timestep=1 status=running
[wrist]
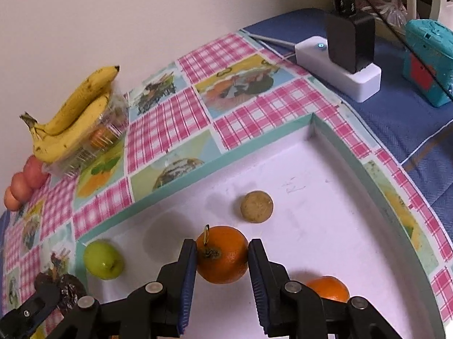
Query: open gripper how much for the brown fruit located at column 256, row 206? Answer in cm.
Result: 2.6 cm
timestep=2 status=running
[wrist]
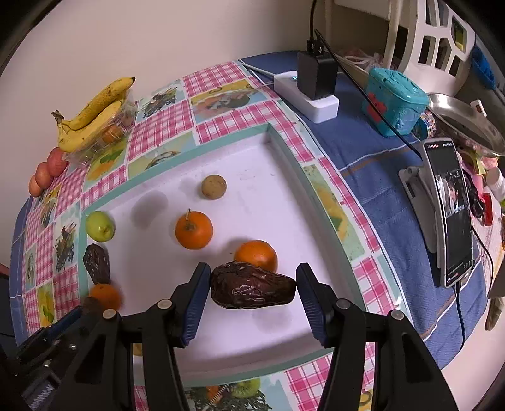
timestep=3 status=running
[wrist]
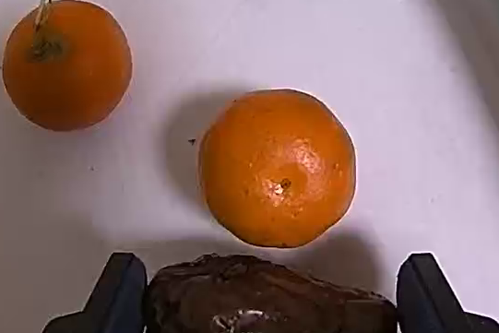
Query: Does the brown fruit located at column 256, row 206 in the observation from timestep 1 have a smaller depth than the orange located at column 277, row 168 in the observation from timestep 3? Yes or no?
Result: no
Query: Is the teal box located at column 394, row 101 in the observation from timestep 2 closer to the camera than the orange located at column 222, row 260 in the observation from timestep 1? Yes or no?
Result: no
